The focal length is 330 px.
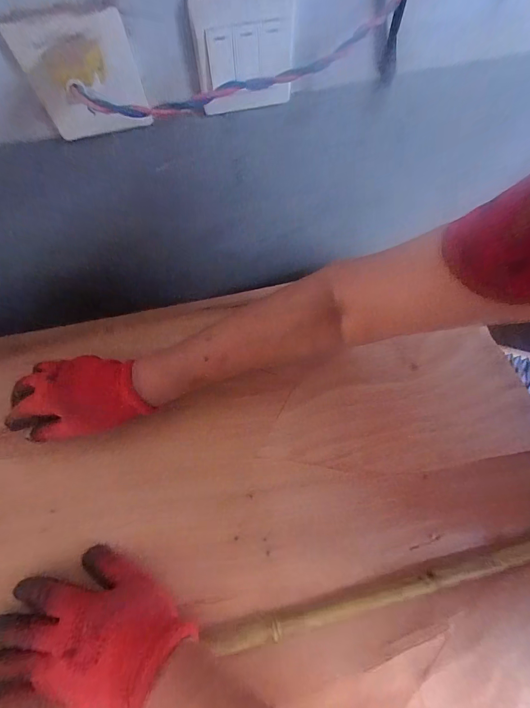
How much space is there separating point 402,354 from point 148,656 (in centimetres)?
41.2

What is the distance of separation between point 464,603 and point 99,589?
362mm

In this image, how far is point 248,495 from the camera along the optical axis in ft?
1.205

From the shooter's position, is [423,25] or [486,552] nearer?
[423,25]

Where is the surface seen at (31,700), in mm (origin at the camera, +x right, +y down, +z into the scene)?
(-185, 272, 262)

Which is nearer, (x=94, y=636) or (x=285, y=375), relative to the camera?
(x=94, y=636)

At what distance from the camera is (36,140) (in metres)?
0.314

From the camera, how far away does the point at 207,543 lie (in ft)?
1.131

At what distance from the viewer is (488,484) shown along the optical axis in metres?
0.385

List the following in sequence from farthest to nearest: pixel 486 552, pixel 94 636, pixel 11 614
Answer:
pixel 486 552 → pixel 11 614 → pixel 94 636

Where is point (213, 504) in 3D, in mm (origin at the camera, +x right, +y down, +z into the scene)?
(-56, 164, 361)

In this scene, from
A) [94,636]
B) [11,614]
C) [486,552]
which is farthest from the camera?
[486,552]

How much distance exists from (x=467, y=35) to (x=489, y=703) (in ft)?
2.098

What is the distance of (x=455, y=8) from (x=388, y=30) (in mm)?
72

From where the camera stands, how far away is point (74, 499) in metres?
0.365

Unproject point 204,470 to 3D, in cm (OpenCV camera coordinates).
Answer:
(-6.9, 13.2, 37.6)

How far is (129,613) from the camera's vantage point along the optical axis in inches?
11.70

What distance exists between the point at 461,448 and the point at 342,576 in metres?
0.198

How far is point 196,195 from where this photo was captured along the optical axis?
0.434m

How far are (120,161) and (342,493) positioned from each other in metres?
0.441

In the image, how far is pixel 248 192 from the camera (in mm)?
454

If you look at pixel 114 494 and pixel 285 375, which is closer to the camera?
pixel 114 494

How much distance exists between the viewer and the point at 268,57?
0.997 ft
